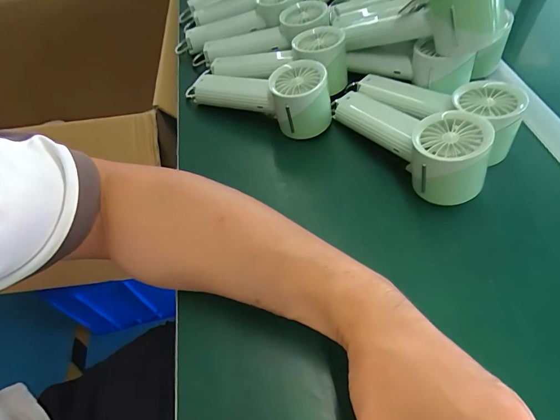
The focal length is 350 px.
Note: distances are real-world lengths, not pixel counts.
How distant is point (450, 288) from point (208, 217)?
0.230m

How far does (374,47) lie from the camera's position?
16.14 inches

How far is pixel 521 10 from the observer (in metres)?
0.838

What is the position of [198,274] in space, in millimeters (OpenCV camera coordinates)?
(-61, 48, 256)

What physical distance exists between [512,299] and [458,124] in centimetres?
15.9

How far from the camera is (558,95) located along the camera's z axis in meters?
1.003

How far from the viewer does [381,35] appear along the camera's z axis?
0.394 m

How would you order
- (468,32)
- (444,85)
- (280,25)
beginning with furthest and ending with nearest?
(280,25) → (444,85) → (468,32)

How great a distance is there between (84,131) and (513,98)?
510mm

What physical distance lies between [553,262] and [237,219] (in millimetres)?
277

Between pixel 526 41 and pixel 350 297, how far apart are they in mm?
1068

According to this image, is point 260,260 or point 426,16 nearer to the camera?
point 260,260

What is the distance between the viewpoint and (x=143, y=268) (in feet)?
0.919

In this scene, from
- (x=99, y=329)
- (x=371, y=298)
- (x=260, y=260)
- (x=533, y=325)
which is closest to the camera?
(x=371, y=298)

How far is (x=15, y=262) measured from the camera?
230 millimetres

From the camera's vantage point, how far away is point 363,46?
40.9 cm

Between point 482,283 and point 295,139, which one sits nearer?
point 482,283

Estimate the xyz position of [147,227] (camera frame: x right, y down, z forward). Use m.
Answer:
(-0.104, 0.014, 0.270)

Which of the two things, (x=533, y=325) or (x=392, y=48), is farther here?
(x=392, y=48)

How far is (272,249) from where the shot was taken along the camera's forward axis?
9.02 inches

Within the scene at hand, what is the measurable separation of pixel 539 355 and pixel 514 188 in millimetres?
149

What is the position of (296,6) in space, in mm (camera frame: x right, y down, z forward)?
(22, -260, 443)

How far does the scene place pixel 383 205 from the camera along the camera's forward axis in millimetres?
349
